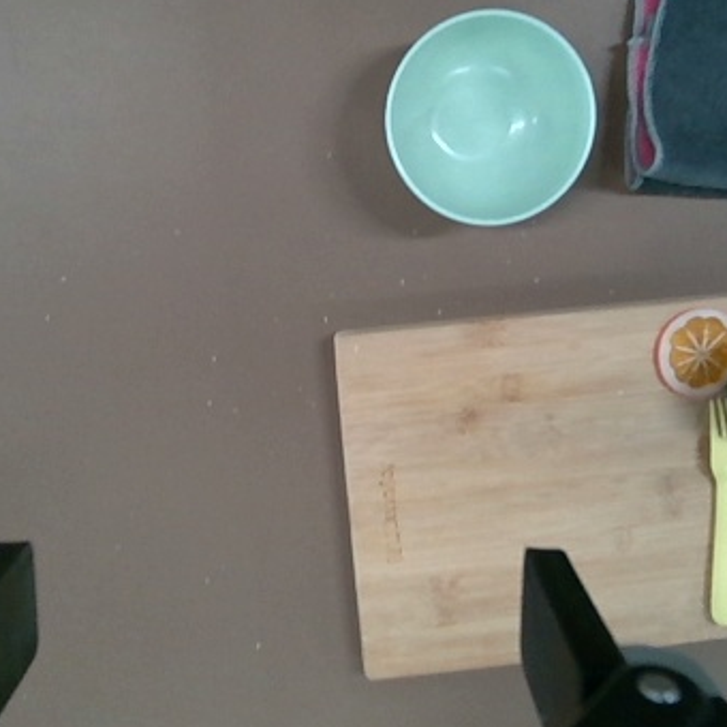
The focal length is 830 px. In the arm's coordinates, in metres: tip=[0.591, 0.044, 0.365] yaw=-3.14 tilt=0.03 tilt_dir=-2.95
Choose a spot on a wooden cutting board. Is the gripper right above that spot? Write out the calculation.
Wooden cutting board: pixel (499, 435)
Where the gripper would land: (299, 297)
Offset right in the image: about 0.127 m
Offset up in the image: about -0.090 m
Image right, in the arm's axes = (cos(yaw), sin(yaw)) = (cos(-3.14), sin(-3.14)) = (-1.000, -0.002)
Image up, in the arm's axes = (-sin(yaw), cos(yaw)) = (0.002, -1.000)
Move = offset right * image right + offset up * image up = 0.127 * (-1.000, -0.002) + (-0.090) * (0.002, -1.000) = (-0.127, 0.090) m
New position = tip + move = (0.591, 0.044) + (-0.127, 0.090) = (0.464, 0.134) m
Distance to move = sqrt((-0.127)^2 + 0.090^2) = 0.156 m
Lined up (within 0.02 m)? 0.156 >= 0.02, so no
